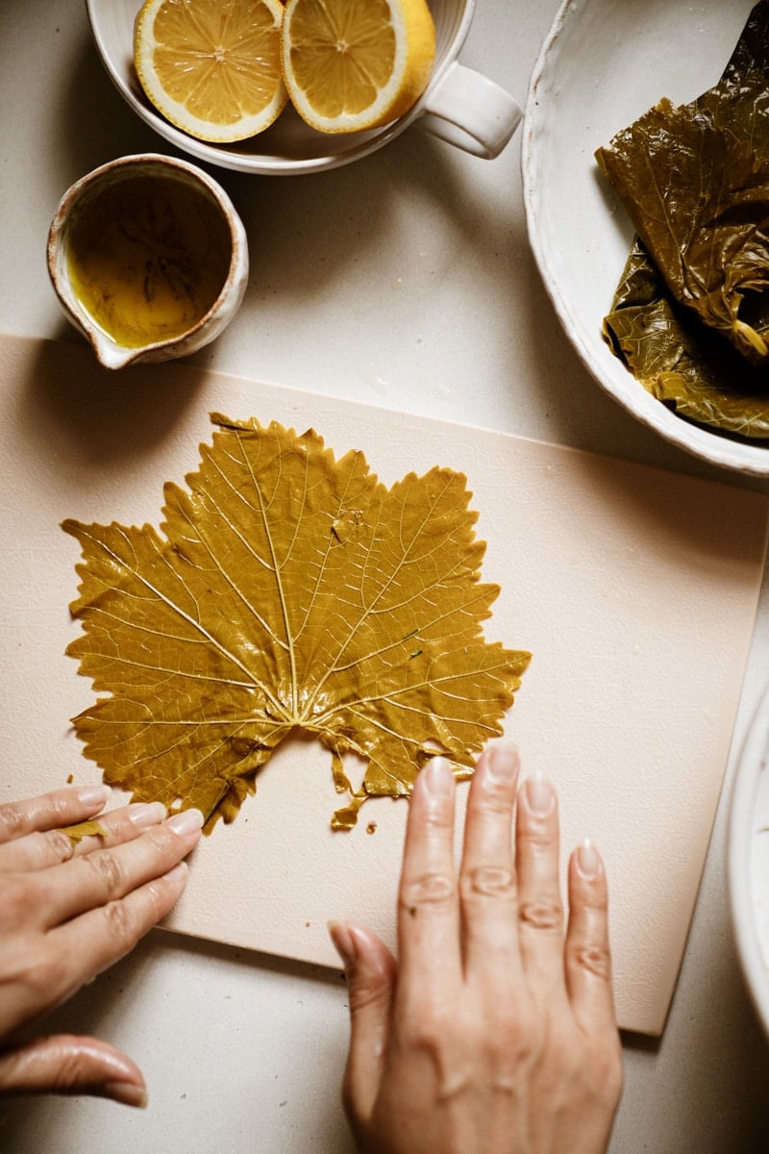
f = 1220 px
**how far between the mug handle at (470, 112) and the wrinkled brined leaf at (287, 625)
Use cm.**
17.4

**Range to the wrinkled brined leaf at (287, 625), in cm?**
40.5

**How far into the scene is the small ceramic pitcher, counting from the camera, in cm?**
40.5

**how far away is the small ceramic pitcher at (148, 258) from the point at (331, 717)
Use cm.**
16.5

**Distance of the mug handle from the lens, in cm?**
38.1

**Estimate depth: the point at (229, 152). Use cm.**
40.4

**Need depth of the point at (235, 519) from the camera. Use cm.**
40.8

